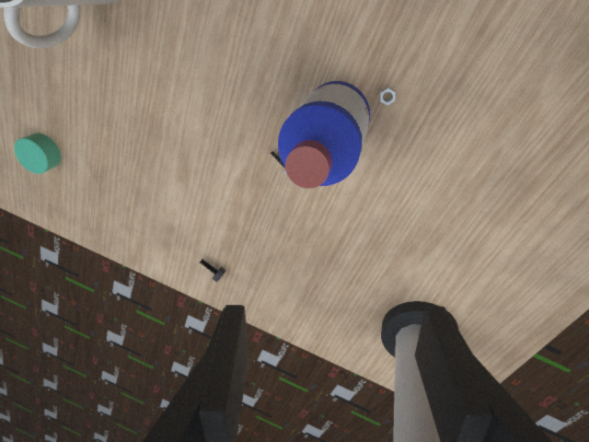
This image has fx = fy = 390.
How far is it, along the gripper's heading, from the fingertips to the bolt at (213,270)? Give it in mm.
295
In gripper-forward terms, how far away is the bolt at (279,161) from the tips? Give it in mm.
280
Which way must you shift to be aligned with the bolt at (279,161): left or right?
left
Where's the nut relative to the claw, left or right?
right
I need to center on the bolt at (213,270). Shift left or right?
left
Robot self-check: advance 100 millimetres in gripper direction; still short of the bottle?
yes
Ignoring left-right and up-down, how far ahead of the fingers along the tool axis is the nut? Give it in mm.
260
